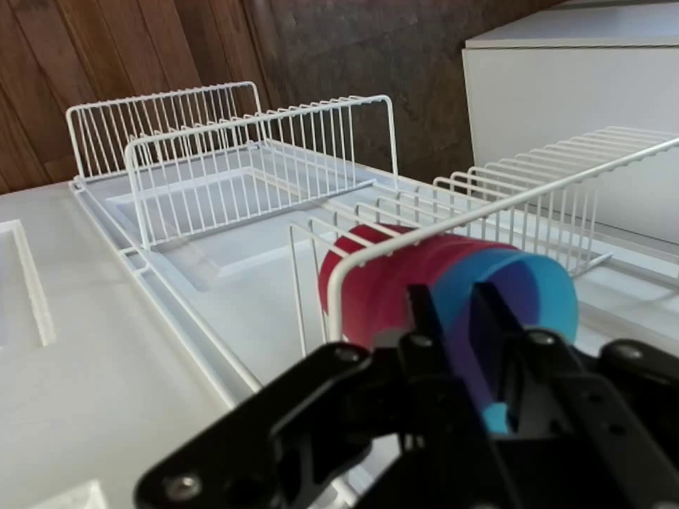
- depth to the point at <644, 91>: 90.6 centimetres
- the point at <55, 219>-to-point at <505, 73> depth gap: 45.2 centimetres
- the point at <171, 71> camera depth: 94.6 centimetres
